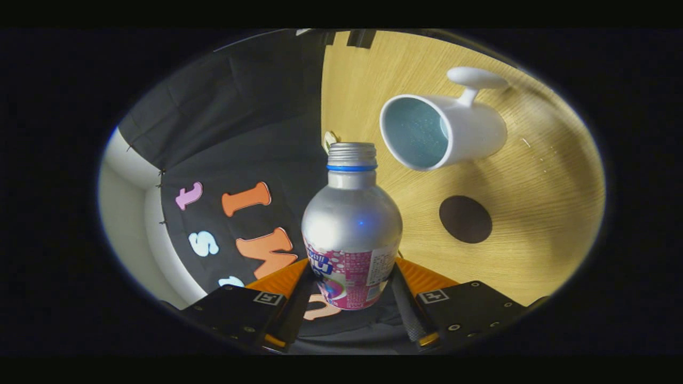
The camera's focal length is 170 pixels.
So that the arms' paths don't cross, which object should the right-hand arm in the image handle, the white cup or the silver bottle seen at (352, 224)? -> The white cup
If the silver bottle seen at (352, 224) is tapped gently on its left side as the camera sees it, so it shifts a bit, are the white cup and the silver bottle seen at (352, 224) closer together or further apart afterwards? -> Closer together
If you rotated this photo by 180 degrees, would the silver bottle seen at (352, 224) be the higher of the two, compared with the white cup? -> Yes
